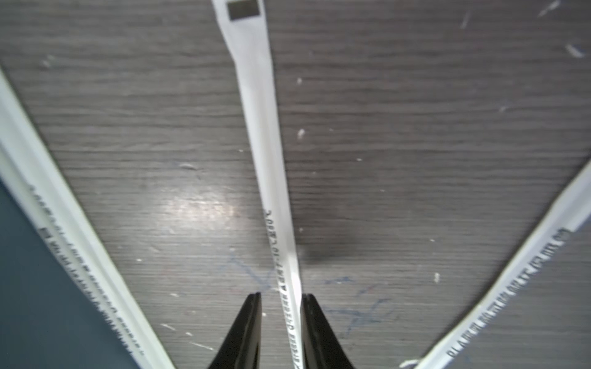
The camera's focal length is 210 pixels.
The depth of the spot at pixel (298, 221) is 9.7 cm.
Relative to the camera, the spot at pixel (162, 130) sits at a depth of 8.2 cm.
The spot at pixel (352, 235) is at a depth of 9.9 cm.
Measured from the camera, the spot at pixel (99, 97) is 7.7 cm away.
